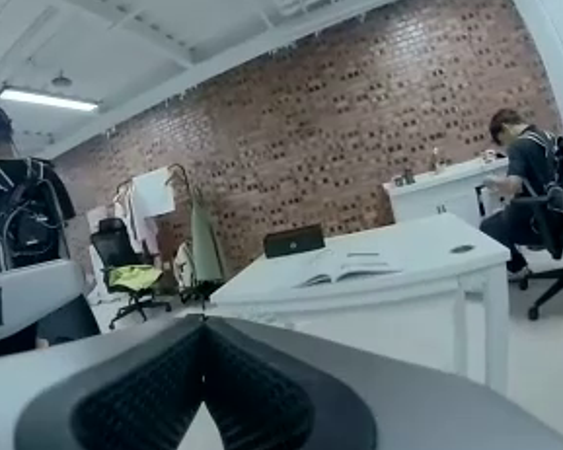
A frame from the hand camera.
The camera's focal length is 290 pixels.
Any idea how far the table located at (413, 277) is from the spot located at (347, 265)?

approx. 0.18 meters

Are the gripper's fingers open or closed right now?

The gripper looks closed, with its two dark fingers meeting at the tip.

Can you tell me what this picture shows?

It shows a room with a brick wall, white tables, office chairs and clothes hanging on racks, with a person seated on the right and a dark gripper in the foreground.

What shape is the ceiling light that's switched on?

It is a long, straight strip.

